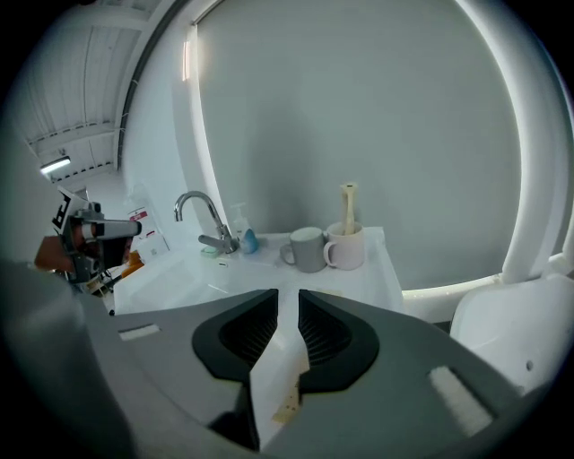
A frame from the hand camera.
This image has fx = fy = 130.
1. Tell me the distance from the camera to pixel (x=357, y=225). Answer in millimeters. Reply in plain English.
From the look of it, pixel (x=357, y=225) is 292 millimeters from the camera.
2. Tell me the distance between the grey cup at (x=308, y=250) and the pale cup at (x=346, y=246). Answer in millimeters. Reply in plain English.
distance from the grey cup at (x=308, y=250) to the pale cup at (x=346, y=246) is roughly 83 millimeters
3. need distance pixel (x=211, y=247) to pixel (x=357, y=225)
Answer in millimeters. Reply in plain English.
The vector from pixel (x=211, y=247) to pixel (x=357, y=225) has a length of 537 millimeters.
4. Tell me the distance from the viewpoint to the pale cup at (x=346, y=246). Answer in millimeters. Reply in plain English.
The distance from the camera to the pale cup at (x=346, y=246) is 268 millimeters.
